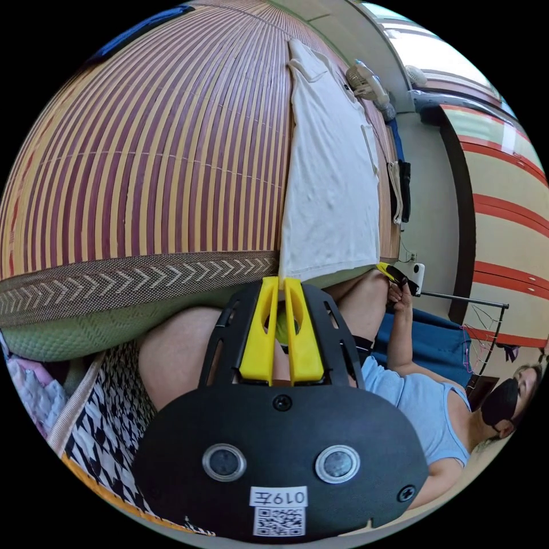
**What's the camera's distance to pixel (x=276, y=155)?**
7.3 in

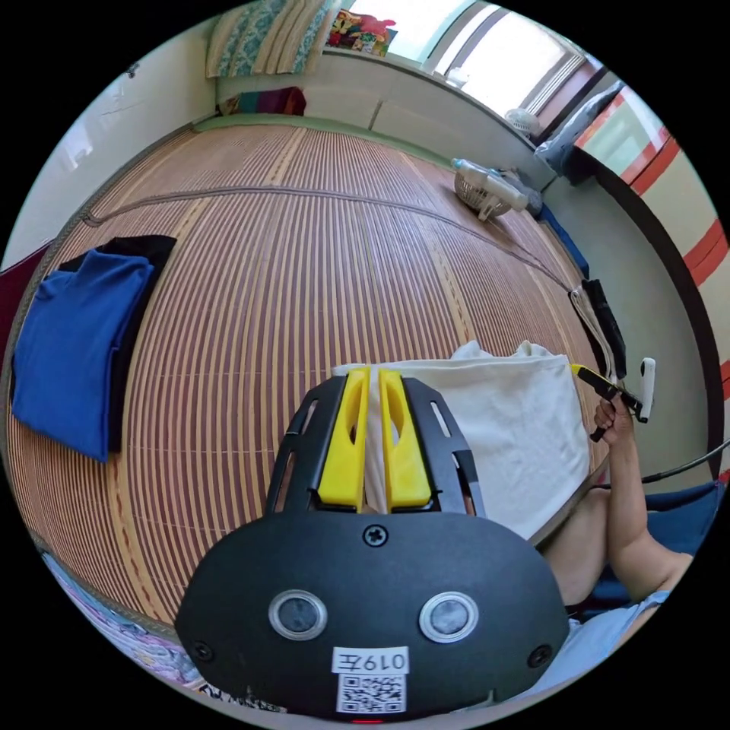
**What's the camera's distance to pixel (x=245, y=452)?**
7.6 in

